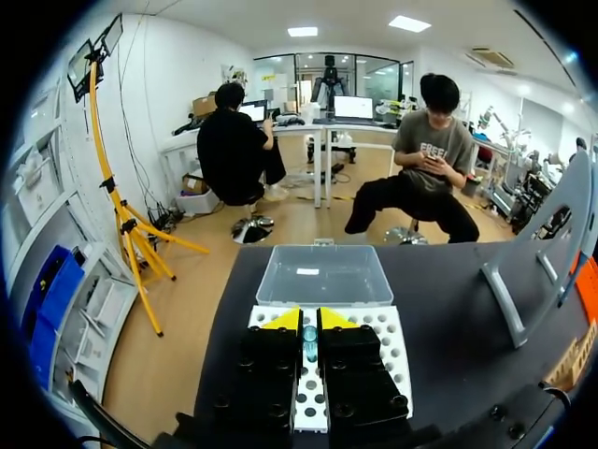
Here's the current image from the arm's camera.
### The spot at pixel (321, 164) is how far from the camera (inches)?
106.4 inches

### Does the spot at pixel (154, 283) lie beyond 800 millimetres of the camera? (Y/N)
Y

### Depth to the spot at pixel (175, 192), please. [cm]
178.9 centimetres

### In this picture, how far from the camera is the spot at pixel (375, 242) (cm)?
144.2 centimetres

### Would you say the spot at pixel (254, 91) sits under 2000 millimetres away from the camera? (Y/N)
N

